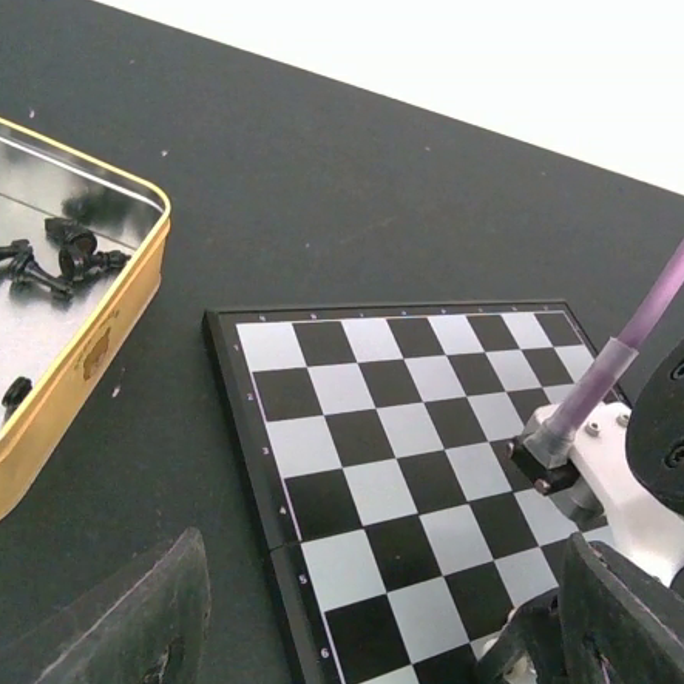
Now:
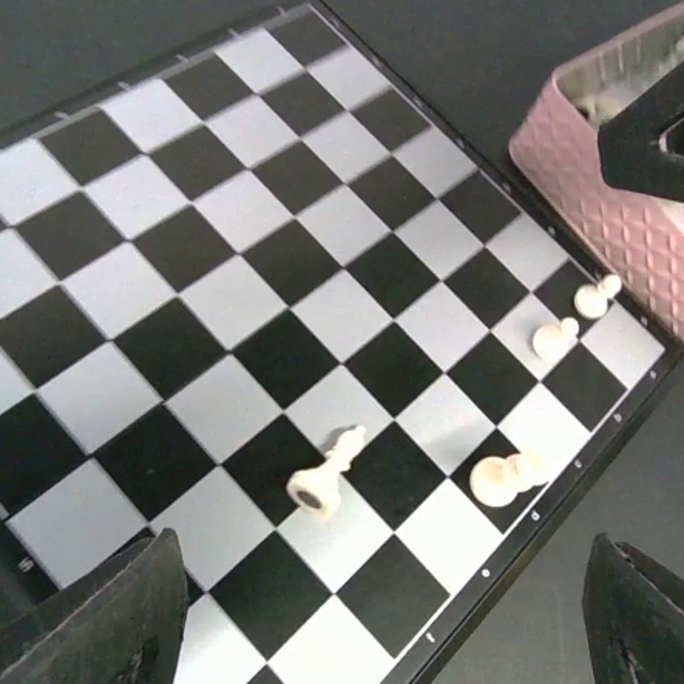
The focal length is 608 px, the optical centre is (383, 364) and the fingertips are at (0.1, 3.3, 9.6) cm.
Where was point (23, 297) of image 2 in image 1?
[353, 407]
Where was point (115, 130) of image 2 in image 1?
[431, 333]
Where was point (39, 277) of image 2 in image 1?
[366, 399]
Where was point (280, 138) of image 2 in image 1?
[529, 381]
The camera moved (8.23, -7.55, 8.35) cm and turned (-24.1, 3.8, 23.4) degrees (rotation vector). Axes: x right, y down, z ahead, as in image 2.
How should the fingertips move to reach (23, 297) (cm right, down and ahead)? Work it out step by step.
In image 1: (353, 407)
Lens distortion: small
With the camera's turn undone = (353, 407) rotated by (24.1, -3.8, -23.4) degrees = (277, 167)
Parallax in x = 277 - 23 = 254 px
Pixels from centre = 277 - 383 = -106 px
Depth = (focal length * move right - pixels from centre * move ahead) / parallax = (608 * 8.23 - (-106) * 8.35) / 254 = (5003.84 - (-885.1)) / 254 = 5888.94 / 254 = 23.2 cm
Right of the camera ~ -14.0 cm
Down from the camera ~ -2.6 cm
Offset = (right, down, depth) - fingertips = (-14.0, -2.6, 23.2) - (0.1, 3.3, 9.6) = (-14.1, -5.9, 13.6) cm
Would the fingertips close on that exact spot? no
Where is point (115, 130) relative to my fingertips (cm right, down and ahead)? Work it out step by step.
In image 1: (431, 333)
Lens distortion: small
With the camera's turn undone = (431, 333) rotated by (24.1, -3.8, -23.4) degrees = (320, 51)
Parallax in x = 320 - 115 = 205 px
Pixels from centre = 320 - 383 = -63 px
Depth = (focal length * move right - pixels from centre * move ahead) / parallax = (608 * 8.23 - (-63) * 8.35) / 205 = (5003.84 - (-526.05)) / 205 = 5529.89 / 205 = 27.0 cm
Right of the camera ~ -12.1 cm
Down from the camera ~ -10.5 cm
Offset = (right, down, depth) - fingertips = (-12.1, -10.5, 27.0) - (0.1, 3.3, 9.6) = (-12.2, -13.8, 17.4) cm
Would the fingertips close on that exact spot? no
